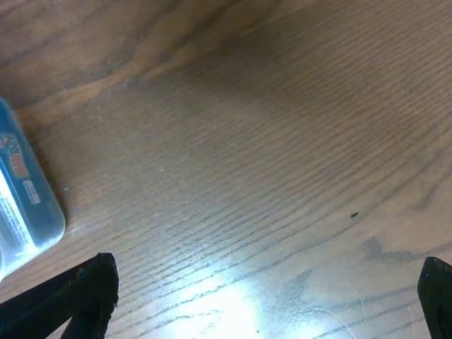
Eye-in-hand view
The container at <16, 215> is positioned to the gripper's left.
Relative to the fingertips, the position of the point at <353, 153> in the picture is higher.
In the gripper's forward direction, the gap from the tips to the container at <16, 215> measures 8 centimeters.
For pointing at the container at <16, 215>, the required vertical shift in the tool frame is down.
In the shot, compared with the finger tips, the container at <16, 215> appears higher.
